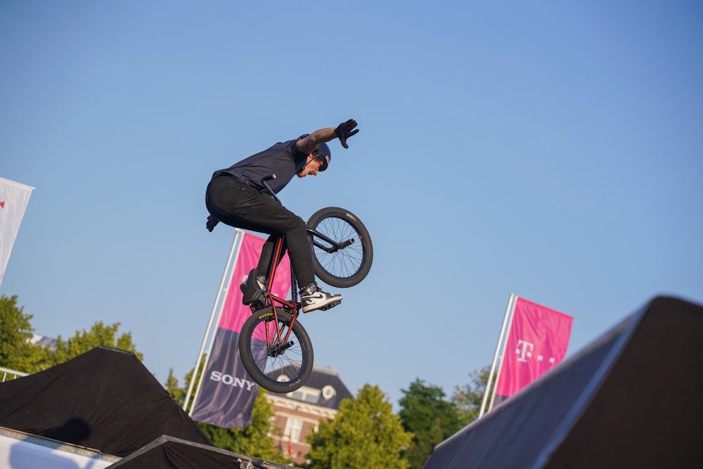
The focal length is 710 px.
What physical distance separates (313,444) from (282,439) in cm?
3322

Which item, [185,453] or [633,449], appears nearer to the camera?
[633,449]

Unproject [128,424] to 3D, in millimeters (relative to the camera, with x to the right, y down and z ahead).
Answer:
(-3731, 3172, 11805)

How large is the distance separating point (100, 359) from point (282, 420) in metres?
61.2

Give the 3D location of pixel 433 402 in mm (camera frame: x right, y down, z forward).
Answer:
(9008, 18481, 77688)

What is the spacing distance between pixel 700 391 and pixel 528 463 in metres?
0.78

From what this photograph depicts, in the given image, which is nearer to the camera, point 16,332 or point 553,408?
point 553,408

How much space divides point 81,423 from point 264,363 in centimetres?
577

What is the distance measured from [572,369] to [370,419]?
37089 mm

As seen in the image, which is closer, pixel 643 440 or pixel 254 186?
pixel 643 440

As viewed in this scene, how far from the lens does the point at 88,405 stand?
11.7m

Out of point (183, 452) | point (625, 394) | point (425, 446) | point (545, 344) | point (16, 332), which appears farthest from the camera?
point (425, 446)

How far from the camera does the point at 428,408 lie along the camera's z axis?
76375 millimetres

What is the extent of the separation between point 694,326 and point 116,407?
35.5 feet

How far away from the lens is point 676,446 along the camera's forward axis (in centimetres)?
282

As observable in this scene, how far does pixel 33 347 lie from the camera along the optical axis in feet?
131

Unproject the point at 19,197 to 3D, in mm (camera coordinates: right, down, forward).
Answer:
(-6026, -676, 12812)

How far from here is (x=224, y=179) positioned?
6844mm

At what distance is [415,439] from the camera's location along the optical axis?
7425 centimetres

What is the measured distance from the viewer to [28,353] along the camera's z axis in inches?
1511

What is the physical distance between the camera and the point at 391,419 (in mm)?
39375

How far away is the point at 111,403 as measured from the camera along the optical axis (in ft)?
39.0

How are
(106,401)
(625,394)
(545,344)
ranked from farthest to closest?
(545,344), (106,401), (625,394)
